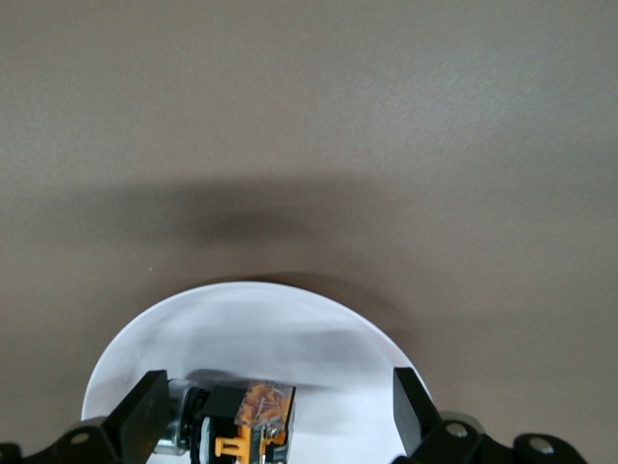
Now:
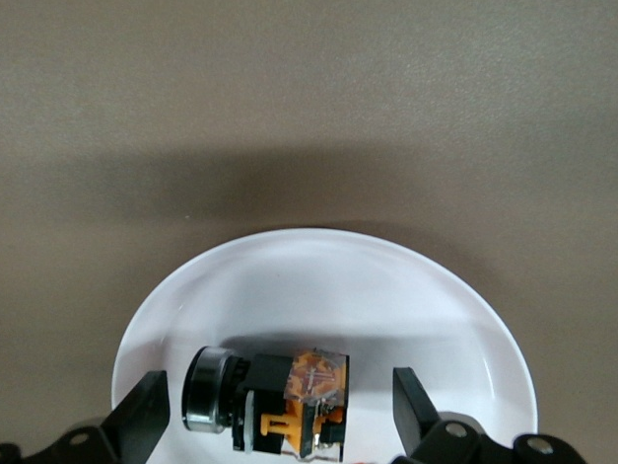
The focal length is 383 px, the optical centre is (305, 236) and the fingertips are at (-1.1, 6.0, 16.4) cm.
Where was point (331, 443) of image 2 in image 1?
[276, 463]
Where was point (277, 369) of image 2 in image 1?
[233, 398]
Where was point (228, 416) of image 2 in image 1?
[187, 439]
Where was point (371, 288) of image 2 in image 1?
[311, 332]
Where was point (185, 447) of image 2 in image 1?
out of view
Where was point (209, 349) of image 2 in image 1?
[174, 381]
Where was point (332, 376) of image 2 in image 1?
[278, 405]
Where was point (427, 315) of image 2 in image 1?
[358, 357]
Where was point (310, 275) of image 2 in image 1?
[261, 319]
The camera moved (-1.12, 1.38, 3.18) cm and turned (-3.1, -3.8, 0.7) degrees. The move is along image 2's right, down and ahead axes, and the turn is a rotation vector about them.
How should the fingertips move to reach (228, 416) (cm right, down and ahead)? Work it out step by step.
Same point in image 1: (187, 439)
Lens distortion: small
Without the rotation = (187, 439) rotated by (3.1, 3.8, -0.7) degrees = (219, 411)
Shift in x = 219 − 228 = -9 px, too small to triangulate
Depth by eye ≈ 15.2 cm
Right of the camera = (x − centre x) × depth ÷ focal length = (228 − 305) × 15.2 ÷ 383 = -3.1 cm
Down from the camera = (y − centre y) × depth ÷ focal length = (416 − 236) × 15.2 ÷ 383 = 7.1 cm
From the fingertips = (right, down, depth) − fingertips = (-3.1, 7.1, 15.2) − (-1.1, 6.0, 16.4) = (-2.0, 1.1, -1.2) cm
Would the fingertips close on that exact spot? maybe
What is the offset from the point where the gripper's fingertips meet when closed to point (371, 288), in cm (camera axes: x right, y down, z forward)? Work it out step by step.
Same point in image 1: (311, 332)
Lens distortion: small
Without the rotation = (311, 332) rotated by (3.1, 3.8, -0.7) degrees = (337, 310)
Shift in x = 337 − 371 = -34 px
Pixels from centre = 337 − 305 = 32 px
Depth = (focal length × move right − pixels from centre × move ahead) ÷ shift = (383 × (-1.12) − 32 × 3.18) ÷ (-34) = (-428.96 − 101.76) ÷ (-34) = -530.72 ÷ (-34) = 15.6 cm
Right of the camera = (x − centre x) × depth ÷ focal length = (371 − 305) × 15.6 ÷ 383 = 2.7 cm
Down from the camera = (y − centre y) × depth ÷ focal length = (288 − 236) × 15.6 ÷ 383 = 2.1 cm
From the fingertips = (right, down, depth) − fingertips = (2.7, 2.1, 15.6) − (-1.1, 6.0, 16.4) = (3.8, -3.9, -0.8) cm
Would the fingertips close on that exact spot? no
